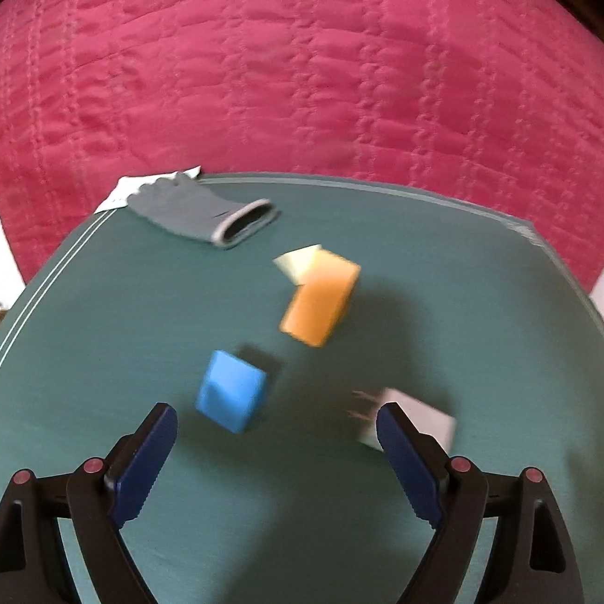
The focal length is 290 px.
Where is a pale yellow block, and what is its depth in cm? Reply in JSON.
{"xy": [298, 259], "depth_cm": 21.9}
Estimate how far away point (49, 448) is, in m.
0.125
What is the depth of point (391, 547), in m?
0.101
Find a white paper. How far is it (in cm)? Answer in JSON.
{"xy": [123, 190], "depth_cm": 35.9}
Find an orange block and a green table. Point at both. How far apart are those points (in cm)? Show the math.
Orange block: at (319, 301), depth ≈ 18.1 cm
Green table: at (91, 353), depth ≈ 17.6 cm
Gap in the image plane ≈ 16.5 cm
Depth gap = 18.1 - 17.6 = 0.5 cm
Total distance = sqrt(gap in the image plane^2 + depth gap^2) = sqrt(16.5^2 + 0.5^2) = 16.5 cm
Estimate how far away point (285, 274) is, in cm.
23.2
